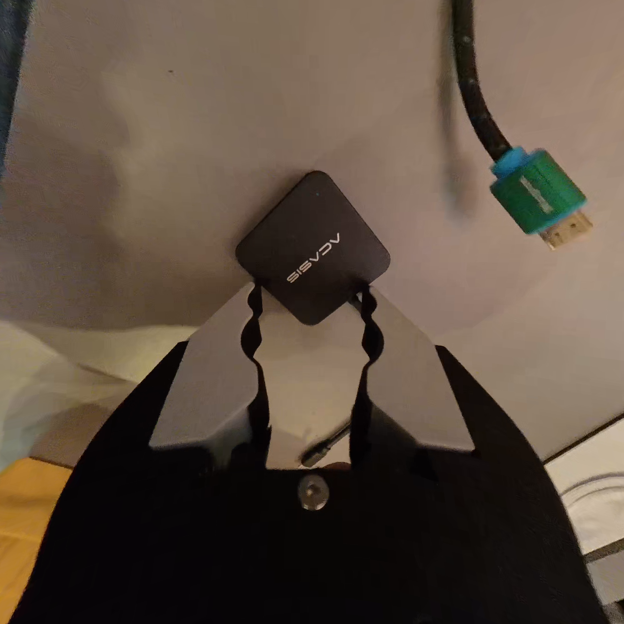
Operator: I'd like the distance from the camera to the spot at pixel 458,310.
Robot: 0.164 meters
Operator: Let me know the depth of the spot at pixel 18,502.
Robot: 0.194 meters
Operator: dist the spot at pixel 403,306 to the spot at pixel 242,251?
Robot: 0.101 meters
Operator: distance from camera to the spot at pixel 165,49?
Robot: 0.109 meters
Operator: Determine the distance from the spot at pixel 458,310 to the spot at pixel 136,183.
Robot: 0.195 meters
Operator: For this image, determine the depth of the spot at pixel 403,306.
Robot: 0.163 meters
